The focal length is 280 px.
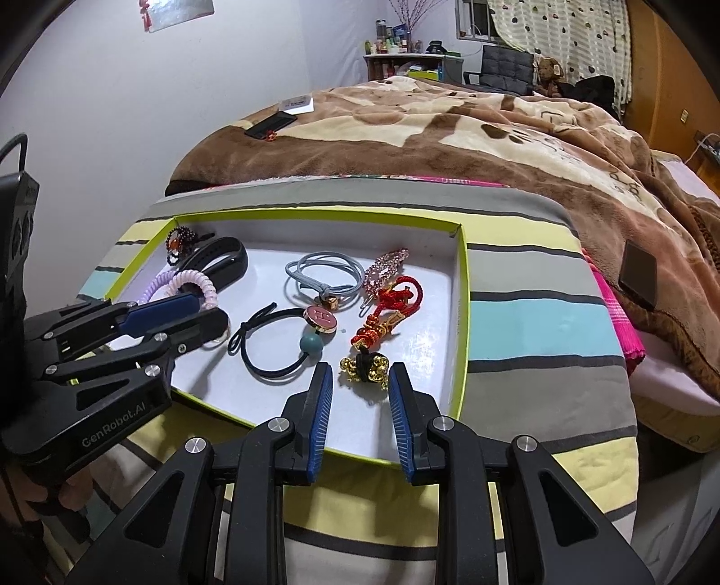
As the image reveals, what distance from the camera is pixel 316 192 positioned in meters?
0.27

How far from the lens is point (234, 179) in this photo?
1.799ft

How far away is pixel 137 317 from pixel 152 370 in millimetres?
68

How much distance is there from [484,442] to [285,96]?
202.4 centimetres

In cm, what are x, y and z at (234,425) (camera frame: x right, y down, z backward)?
(-6.8, 6.8, -13.1)

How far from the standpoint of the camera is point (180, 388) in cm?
14.6

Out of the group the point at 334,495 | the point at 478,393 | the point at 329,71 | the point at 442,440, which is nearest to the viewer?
the point at 442,440

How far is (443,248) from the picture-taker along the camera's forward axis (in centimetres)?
18.5

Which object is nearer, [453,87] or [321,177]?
[321,177]

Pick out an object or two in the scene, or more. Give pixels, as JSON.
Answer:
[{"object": "red knotted cord charm", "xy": [386, 315]}]

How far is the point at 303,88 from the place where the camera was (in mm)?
1489

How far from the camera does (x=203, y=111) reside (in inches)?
42.09

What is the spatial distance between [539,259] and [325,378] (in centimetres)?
18.7

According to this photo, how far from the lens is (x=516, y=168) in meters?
0.43

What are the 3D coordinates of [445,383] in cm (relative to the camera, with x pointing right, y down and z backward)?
(4.5, 4.2, -13.4)

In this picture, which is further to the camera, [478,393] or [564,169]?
[564,169]

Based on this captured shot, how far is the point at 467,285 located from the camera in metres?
0.14

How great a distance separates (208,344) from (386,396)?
0.12 m
